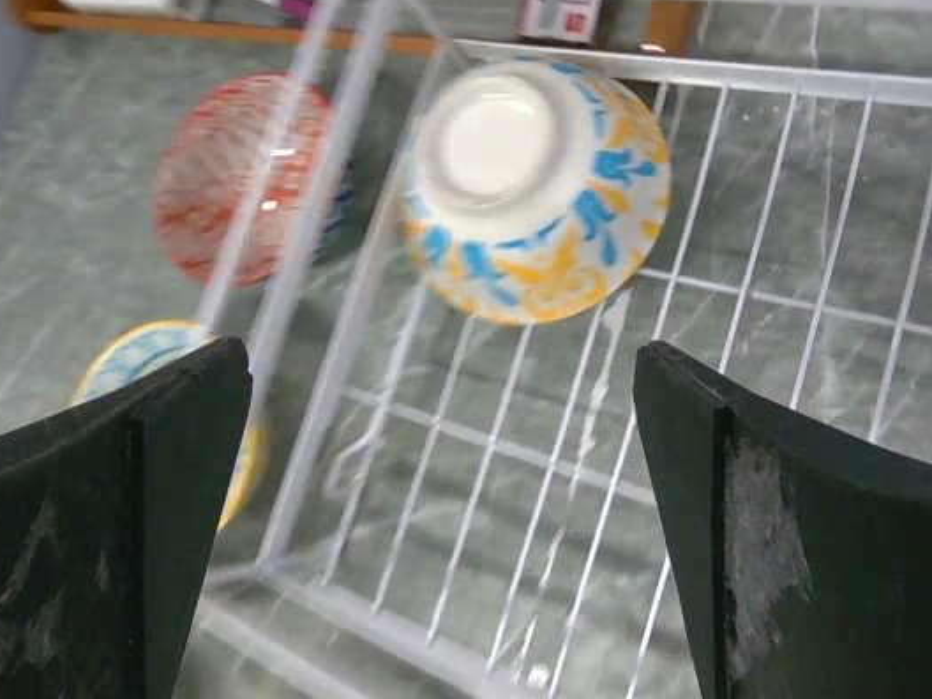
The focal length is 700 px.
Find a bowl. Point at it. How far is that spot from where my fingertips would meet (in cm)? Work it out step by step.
Where the fingertips would meet: at (452, 349), depth ≈ 14.9 cm
Bowl: at (537, 186), depth ≈ 25.2 cm
Ahead = object depth − fingertip depth = 25.2 − 14.9 = 10.3 cm
Right of the fingertips ≈ 2.9 cm
Down from the fingertips ≈ -4.7 cm
Distance = √(ahead² + right² + down²) = √(10.3² + 2.9² + (-4.7)²) = 11.7 cm
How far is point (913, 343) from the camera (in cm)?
27.8
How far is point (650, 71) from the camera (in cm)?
29.4
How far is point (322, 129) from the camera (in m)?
0.378
